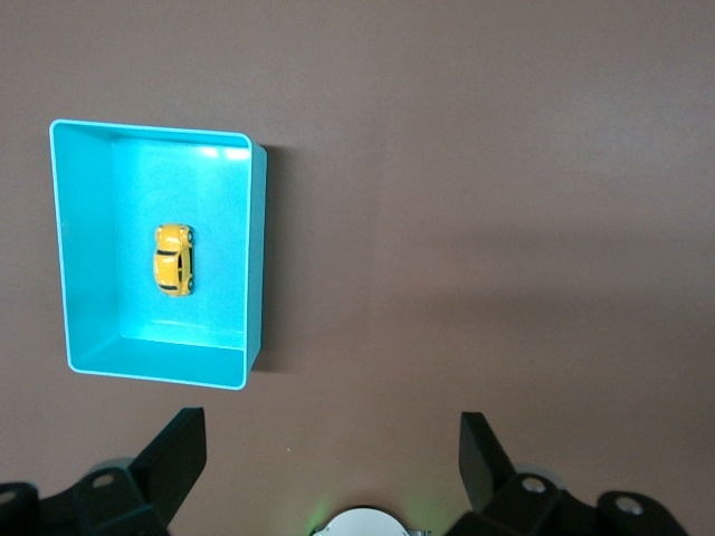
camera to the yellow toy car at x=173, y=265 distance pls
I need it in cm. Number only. 60.0
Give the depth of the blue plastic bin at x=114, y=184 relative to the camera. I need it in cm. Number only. 61.6
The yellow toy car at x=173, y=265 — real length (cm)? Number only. 10.3
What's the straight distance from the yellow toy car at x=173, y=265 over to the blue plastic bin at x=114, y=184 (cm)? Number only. 14.9
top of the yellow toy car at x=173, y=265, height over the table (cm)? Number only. 3.4
